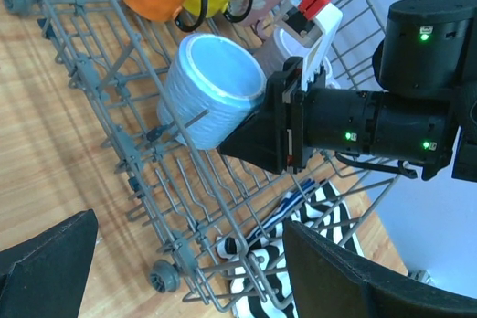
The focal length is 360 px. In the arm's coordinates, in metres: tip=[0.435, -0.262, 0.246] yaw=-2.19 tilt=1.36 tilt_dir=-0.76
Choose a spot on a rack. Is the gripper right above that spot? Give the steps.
Rack: pixel (121, 139)
Spot straight below the gripper: (53, 287)
Gap right in the image: about 0.015 m
Gap up in the image: about 0.118 m
Image right, in the arm's axes = (cos(yaw), sin(yaw)) = (cos(-2.19), sin(-2.19)) = (-0.580, -0.814)
Image up, in the arm's axes = (-sin(yaw), cos(yaw)) = (0.814, -0.580)
Move = gap right * image right + gap up * image up = 0.015 * (-0.580, -0.814) + 0.118 * (0.814, -0.580) = (0.087, -0.081) m
Goal = tip + move = (0.435, -0.262) + (0.087, -0.081) = (0.522, -0.343) m
Distance to move = sqrt(0.087^2 + (-0.081)^2) = 0.119 m
Lined up (within 0.02 m)? 0.119 >= 0.02, so no
